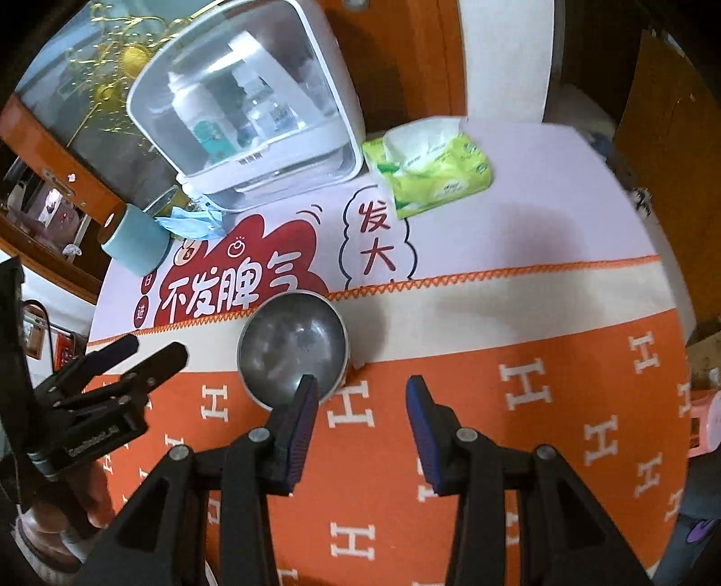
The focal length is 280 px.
**Question:** What's the depth of point (449, 300) in this frame? Give it in cm. Round it. Answer in a sentence.
**Answer:** The depth is 26 centimetres.

**Question:** How much distance separates the camera from point (287, 264)? Give it in cm. Round it. Tell me briefly.
**Answer:** 33 centimetres, roughly.

**Question:** depth of point (434, 481)
Give it in cm. Round it. Answer in a sentence.
**Answer:** Its depth is about 7 centimetres.

**Question:** What is the range offset of point (178, 375) behind point (515, 309)? Give it in cm. Round it. Answer in a sentence.
**Answer:** My estimate is 7 centimetres.

**Question:** Give me the range from the camera to point (337, 543). Give it in cm. Round it. Tell me briefly.
**Answer:** Depth: 20 centimetres.

